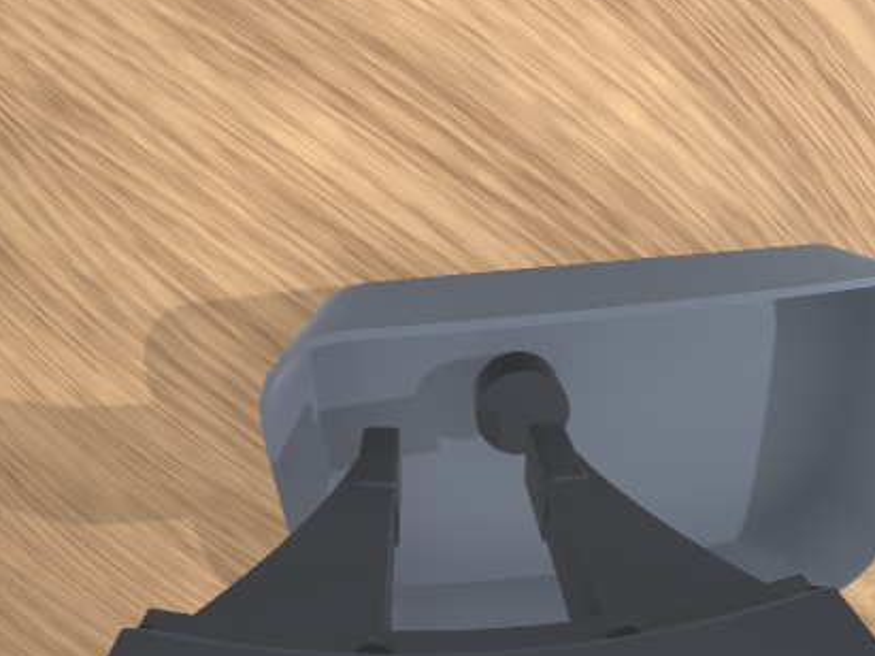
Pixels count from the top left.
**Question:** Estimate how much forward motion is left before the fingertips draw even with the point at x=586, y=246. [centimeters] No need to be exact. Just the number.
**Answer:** 3

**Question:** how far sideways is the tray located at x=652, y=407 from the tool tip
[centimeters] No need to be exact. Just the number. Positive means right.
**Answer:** +6

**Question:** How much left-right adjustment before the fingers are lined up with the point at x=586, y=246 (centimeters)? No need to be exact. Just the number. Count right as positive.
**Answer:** +4

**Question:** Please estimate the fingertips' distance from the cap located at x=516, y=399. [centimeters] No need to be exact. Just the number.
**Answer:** 2

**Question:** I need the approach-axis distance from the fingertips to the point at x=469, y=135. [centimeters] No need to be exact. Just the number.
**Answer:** 3

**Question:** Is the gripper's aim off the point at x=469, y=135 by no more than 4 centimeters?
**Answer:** no

